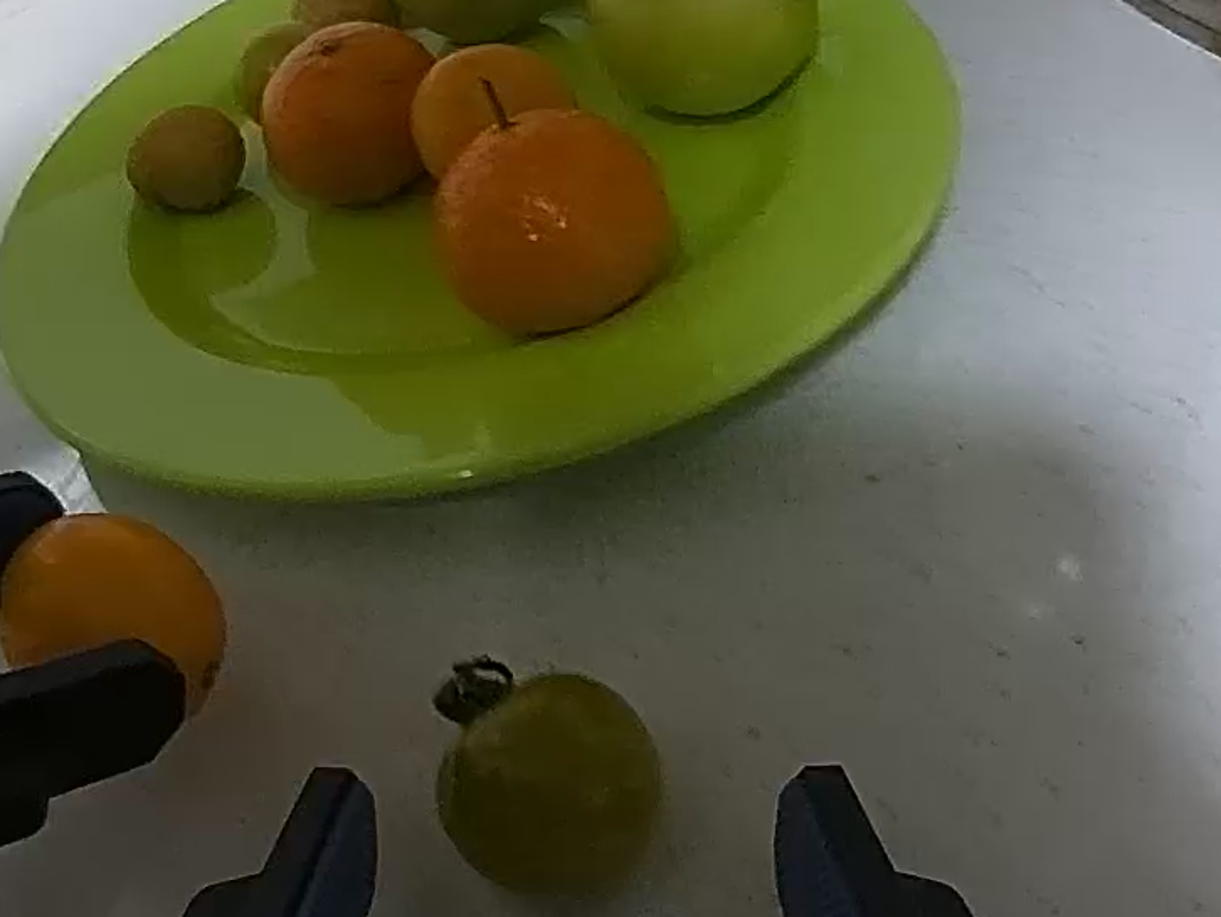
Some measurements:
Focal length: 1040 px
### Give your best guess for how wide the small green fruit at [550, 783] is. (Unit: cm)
2.8 centimetres

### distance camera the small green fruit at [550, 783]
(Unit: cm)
11.9 centimetres

